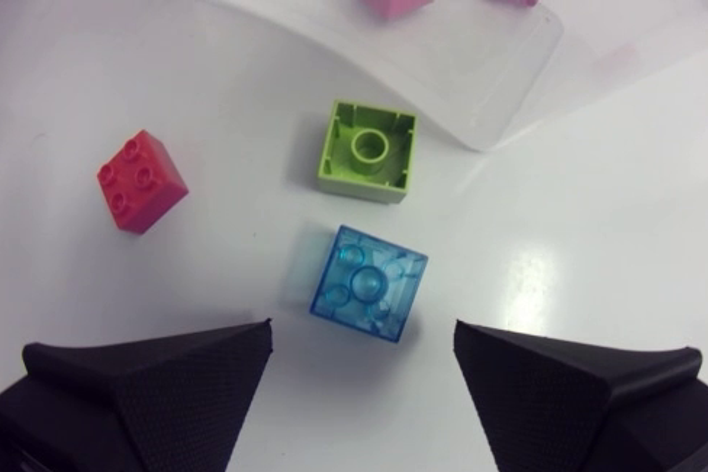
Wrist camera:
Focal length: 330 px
The horizontal direction the red two-by-two duplo brick at x=140, y=179 must move in the image to reach the blue translucent brick at x=372, y=275 is right.
Looking at the image, the blue translucent brick at x=372, y=275 is positioned relative to the red two-by-two duplo brick at x=140, y=179 in this vertical direction: down.
